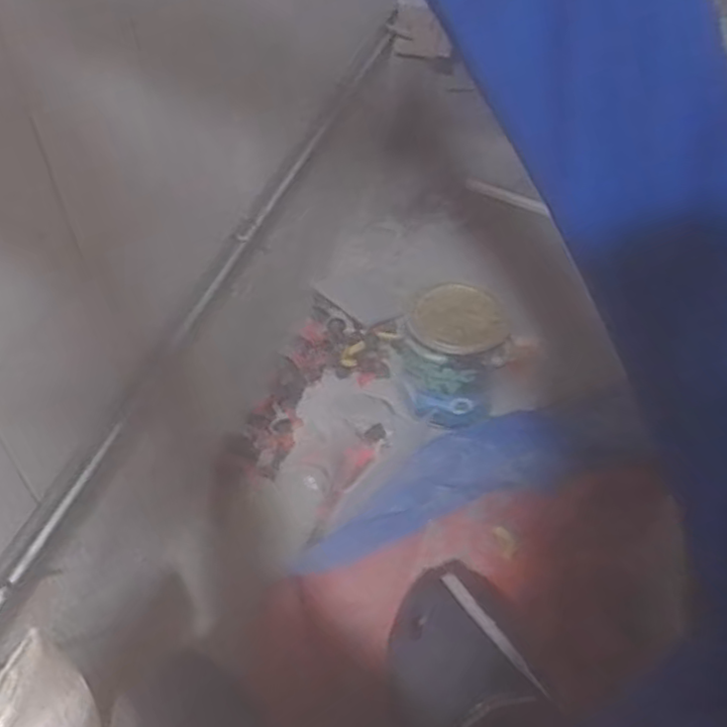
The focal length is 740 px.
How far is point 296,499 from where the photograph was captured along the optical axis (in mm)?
1099

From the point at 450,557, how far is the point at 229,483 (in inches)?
13.33

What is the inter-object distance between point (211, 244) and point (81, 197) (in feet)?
0.928

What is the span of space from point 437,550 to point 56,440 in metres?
0.595

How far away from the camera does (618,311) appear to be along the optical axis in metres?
0.279

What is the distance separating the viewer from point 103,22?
23.42 inches

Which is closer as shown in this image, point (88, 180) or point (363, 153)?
point (88, 180)

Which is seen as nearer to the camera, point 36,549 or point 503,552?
point 36,549

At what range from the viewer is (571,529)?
1.013 meters

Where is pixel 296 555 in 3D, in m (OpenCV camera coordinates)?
(-0.094, 0.269, 1.033)

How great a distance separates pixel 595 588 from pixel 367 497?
334mm

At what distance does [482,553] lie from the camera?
1.055 m

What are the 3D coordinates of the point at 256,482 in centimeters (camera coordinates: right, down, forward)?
(-16.1, 17.9, 110.7)

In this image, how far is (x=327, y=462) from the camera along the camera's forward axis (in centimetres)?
113.8

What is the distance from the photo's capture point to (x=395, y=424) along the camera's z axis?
119.1 cm

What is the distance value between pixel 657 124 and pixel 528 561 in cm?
85.9

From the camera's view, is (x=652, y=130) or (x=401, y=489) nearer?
(x=652, y=130)

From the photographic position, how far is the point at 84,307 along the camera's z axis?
25.78 inches

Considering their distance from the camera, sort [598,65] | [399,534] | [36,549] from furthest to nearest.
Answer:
[399,534] > [36,549] > [598,65]

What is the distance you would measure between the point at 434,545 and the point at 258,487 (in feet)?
0.899

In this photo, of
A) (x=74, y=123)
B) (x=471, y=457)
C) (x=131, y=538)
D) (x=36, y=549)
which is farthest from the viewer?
(x=471, y=457)

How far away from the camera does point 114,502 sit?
0.824 metres

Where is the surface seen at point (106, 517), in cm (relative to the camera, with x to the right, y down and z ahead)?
(-28.4, 17.0, 81.5)
